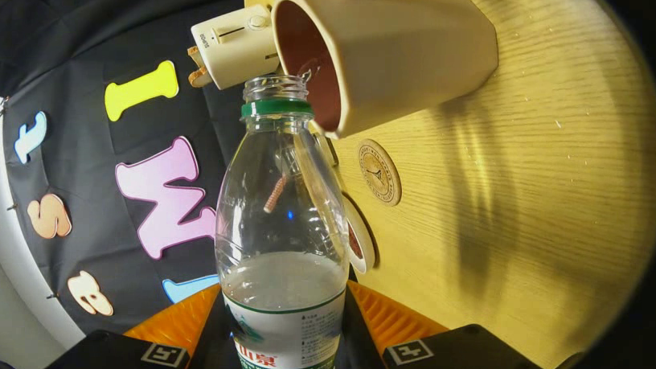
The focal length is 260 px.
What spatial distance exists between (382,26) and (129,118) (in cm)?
88.4

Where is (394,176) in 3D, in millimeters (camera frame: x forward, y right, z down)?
(315, 81, -11)

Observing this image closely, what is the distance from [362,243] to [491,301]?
0.287 meters

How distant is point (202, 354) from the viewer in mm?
67

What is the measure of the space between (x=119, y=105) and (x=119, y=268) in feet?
2.099

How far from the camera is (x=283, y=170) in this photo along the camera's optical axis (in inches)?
3.93

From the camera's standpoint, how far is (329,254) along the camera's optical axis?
0.345 ft

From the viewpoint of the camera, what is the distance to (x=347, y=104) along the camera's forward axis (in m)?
0.097

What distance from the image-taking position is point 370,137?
13.02 inches

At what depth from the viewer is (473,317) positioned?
25.0 cm

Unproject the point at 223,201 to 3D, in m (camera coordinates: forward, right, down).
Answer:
(0.101, -0.042, 0.008)

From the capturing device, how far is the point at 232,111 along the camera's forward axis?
721 millimetres

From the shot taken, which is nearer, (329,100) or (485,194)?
(329,100)

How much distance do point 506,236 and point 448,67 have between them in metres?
0.161

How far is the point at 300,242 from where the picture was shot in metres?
0.100

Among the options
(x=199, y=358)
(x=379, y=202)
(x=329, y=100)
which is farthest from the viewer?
(x=379, y=202)

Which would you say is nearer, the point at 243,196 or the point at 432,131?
the point at 243,196
